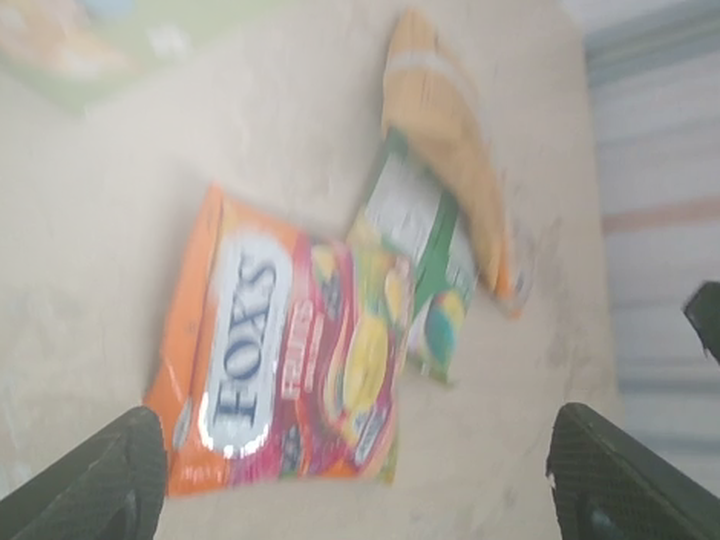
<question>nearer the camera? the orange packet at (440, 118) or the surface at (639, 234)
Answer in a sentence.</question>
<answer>Comparing the orange packet at (440, 118) with the surface at (639, 234), the nearer to the camera is the orange packet at (440, 118).</answer>
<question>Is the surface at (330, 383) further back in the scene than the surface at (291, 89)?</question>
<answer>No</answer>
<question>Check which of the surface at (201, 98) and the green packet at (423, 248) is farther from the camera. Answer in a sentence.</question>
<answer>Between the surface at (201, 98) and the green packet at (423, 248), the more distant from the lens is the green packet at (423, 248).</answer>
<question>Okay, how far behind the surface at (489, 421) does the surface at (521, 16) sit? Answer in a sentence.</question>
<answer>Relative to the camera, the surface at (521, 16) is deeper than the surface at (489, 421) by 171mm.</answer>
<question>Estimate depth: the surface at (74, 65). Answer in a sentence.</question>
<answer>The range from the camera to the surface at (74, 65) is 200mm.</answer>
